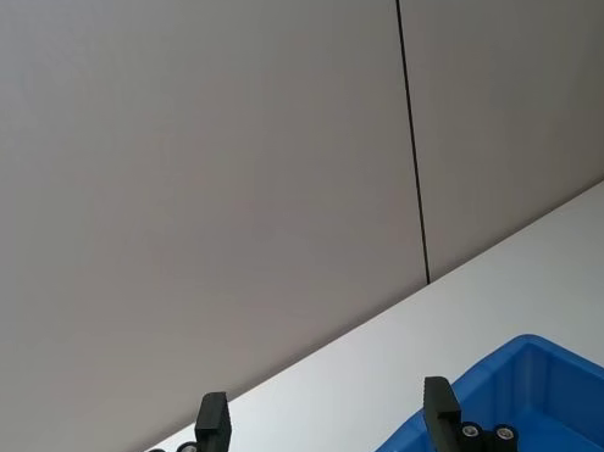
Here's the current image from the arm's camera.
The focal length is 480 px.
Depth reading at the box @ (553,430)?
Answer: 34.6cm.
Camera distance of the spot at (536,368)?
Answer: 34.3cm.
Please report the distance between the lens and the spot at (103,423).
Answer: 39.2cm.
